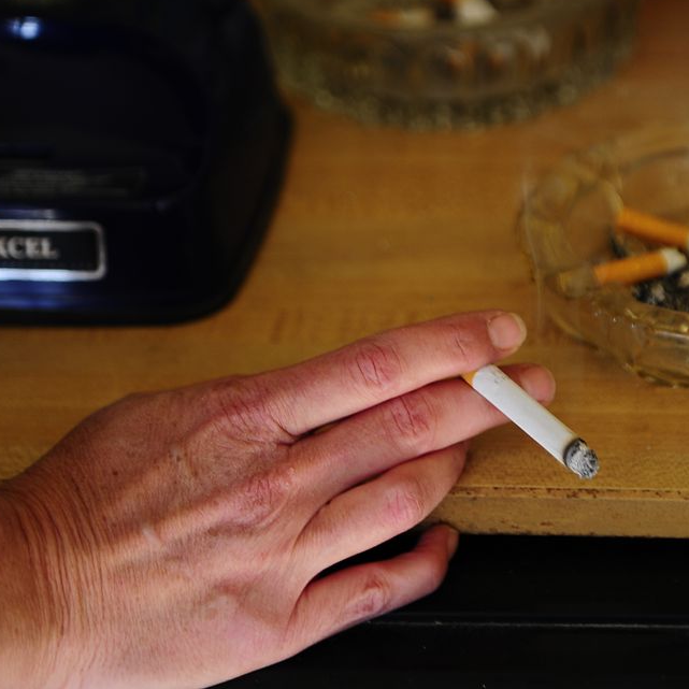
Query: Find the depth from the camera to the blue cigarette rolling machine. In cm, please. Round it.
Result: 81 centimeters
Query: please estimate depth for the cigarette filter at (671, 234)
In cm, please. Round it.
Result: 79 centimeters
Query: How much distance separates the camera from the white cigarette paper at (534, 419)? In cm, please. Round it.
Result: 71 centimeters
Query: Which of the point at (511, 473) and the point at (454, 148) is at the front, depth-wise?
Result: The point at (511, 473)
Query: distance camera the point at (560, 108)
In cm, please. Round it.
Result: 89 centimeters
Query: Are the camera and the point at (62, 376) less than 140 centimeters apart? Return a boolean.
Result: True
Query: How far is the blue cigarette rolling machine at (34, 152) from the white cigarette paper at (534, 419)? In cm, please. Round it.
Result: 20 centimeters
